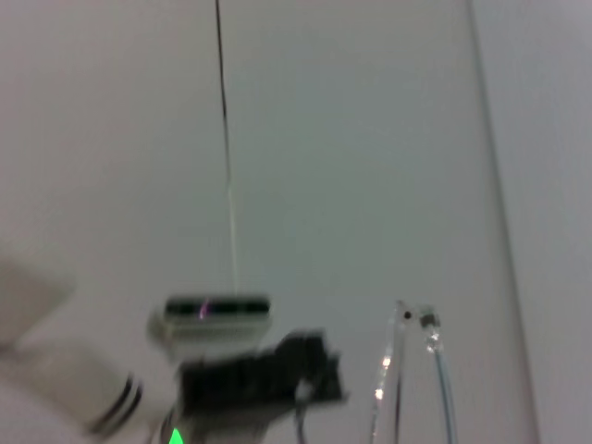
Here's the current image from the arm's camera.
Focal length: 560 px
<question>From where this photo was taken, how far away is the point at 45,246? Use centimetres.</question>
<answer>Approx. 61.6 cm</answer>
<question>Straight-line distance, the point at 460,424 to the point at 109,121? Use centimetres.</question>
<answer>Approx. 55.5 cm</answer>
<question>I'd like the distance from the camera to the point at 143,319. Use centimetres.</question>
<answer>Approx. 62.9 cm</answer>
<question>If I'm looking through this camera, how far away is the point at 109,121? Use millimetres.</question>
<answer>Approx. 655 mm</answer>
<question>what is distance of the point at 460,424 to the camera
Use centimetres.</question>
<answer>Approx. 69.2 cm</answer>
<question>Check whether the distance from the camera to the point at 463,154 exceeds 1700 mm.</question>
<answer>No</answer>
